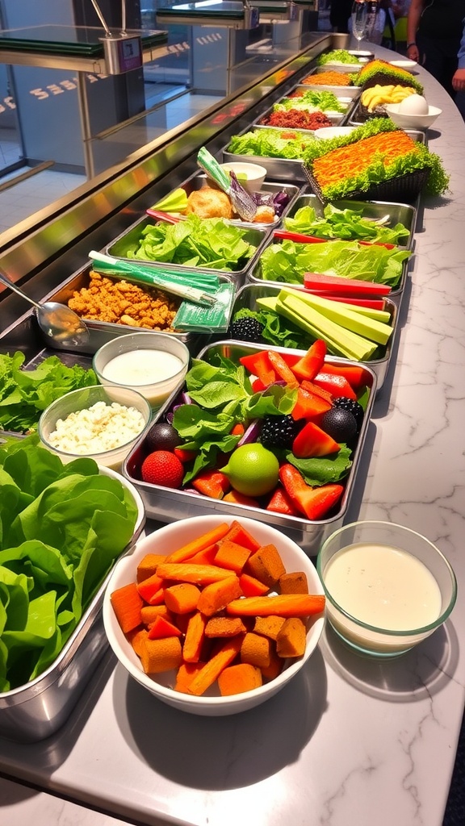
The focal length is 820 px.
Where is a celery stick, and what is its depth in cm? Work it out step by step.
Pixel: (349, 318)
Opposite edges: (285, 288), (389, 337)
Size in the image = √((389 − 285)² + (337 − 288)²) = 115 px
Real size ≈ 14.2 cm
Distance = focal length × real size / size in the image = 820 × 14.2 / 115 = 101.3 cm
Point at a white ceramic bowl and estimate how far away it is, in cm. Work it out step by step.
Pixel: (166, 681)
Opposite edges: (160, 698), (261, 522)
Size in the image = √((261 − 160)² + (698 − 522)²) = 203 px
Real size ≈ 16.4 cm
Distance = focal length × real size / size in the image = 820 × 16.4 / 203 = 66.2 cm
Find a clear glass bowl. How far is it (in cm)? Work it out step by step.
Pixel: (385, 587)
Opposite edges: (330, 536), (434, 630)
Size in the image = √((434 − 330)² + (630 − 536)²) = 140 px
Real size ≈ 12.2 cm
Distance = focal length × real size / size in the image = 820 × 12.2 / 140 = 71.5 cm
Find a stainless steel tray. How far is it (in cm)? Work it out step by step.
Pixel: (202, 504)
Opposite edges: (132, 481), (358, 465)
Size in the image = √((358 − 132)² + (481 − 465)²) = 227 px
Real size ≈ 21.3 cm
Distance = focal length × real size / size in the image = 820 × 21.3 / 227 = 76.9 cm
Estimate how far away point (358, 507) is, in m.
0.842
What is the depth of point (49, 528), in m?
0.673
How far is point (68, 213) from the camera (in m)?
1.126
